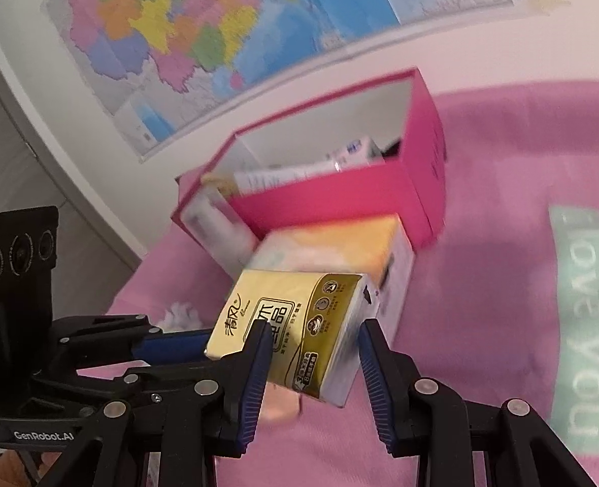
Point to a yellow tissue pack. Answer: (294, 328)
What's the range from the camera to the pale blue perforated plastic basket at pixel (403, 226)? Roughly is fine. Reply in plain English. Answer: I can't see the pale blue perforated plastic basket here.
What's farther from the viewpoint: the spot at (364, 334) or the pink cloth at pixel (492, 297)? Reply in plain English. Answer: The pink cloth at pixel (492, 297), by depth.
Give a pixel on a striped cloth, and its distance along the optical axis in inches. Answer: I can't answer that: there isn't a striped cloth in the photo.
